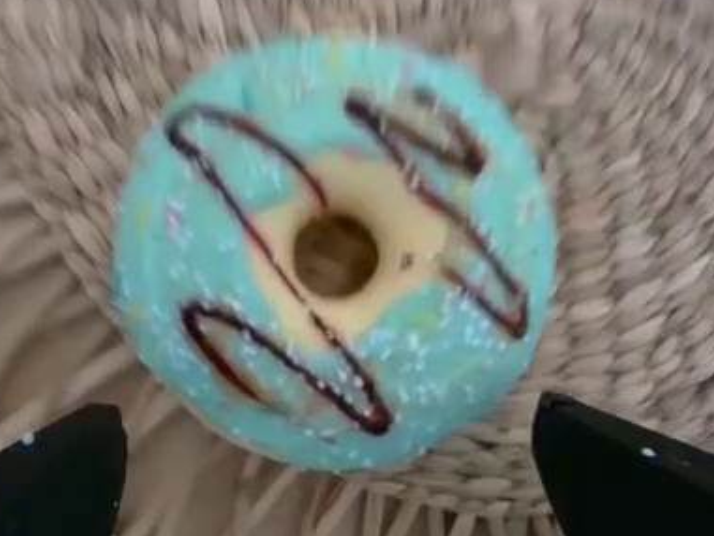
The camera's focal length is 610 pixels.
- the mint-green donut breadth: 7.8 centimetres
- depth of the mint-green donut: 10.8 centimetres
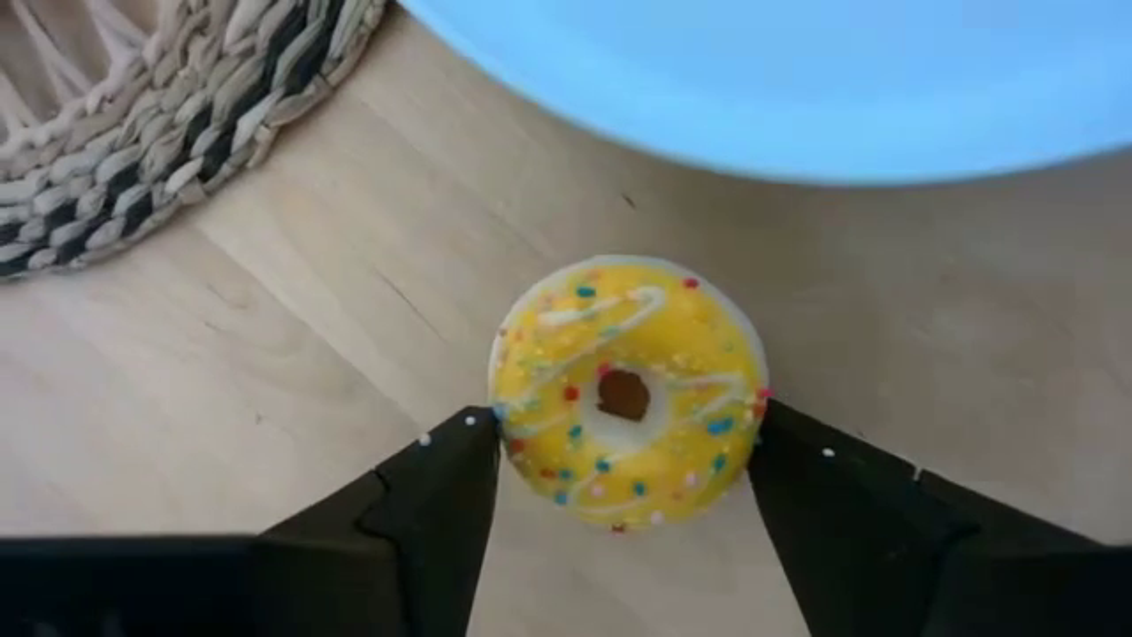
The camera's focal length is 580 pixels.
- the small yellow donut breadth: 4.5 centimetres
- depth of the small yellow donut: 9.5 centimetres
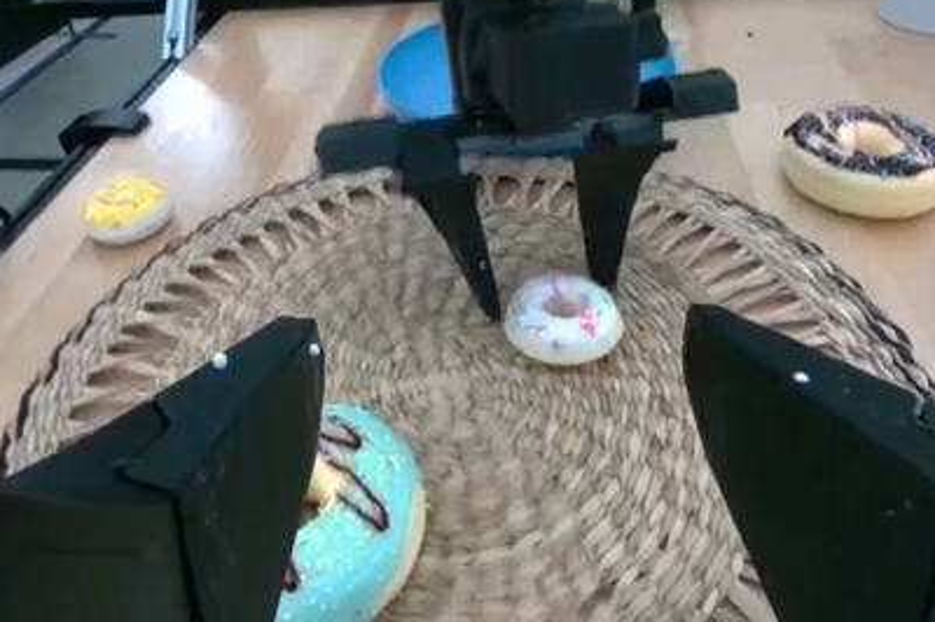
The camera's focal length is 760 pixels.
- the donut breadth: 4.7 centimetres
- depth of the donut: 30.3 centimetres
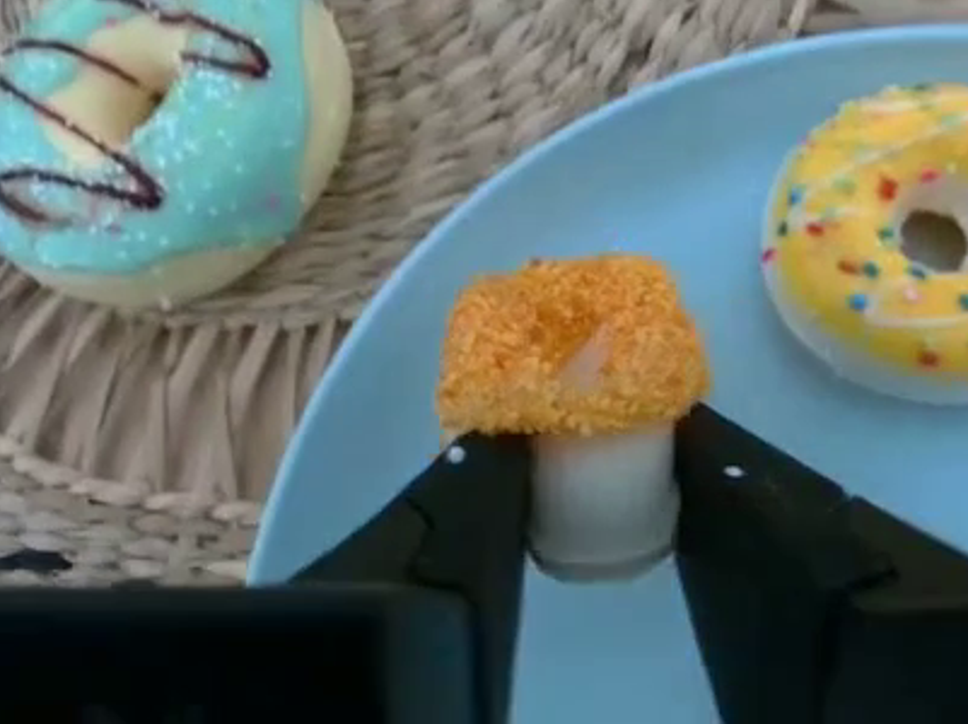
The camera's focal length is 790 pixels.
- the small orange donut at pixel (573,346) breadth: 3.4 centimetres
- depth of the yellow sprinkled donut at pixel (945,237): 11.0 centimetres
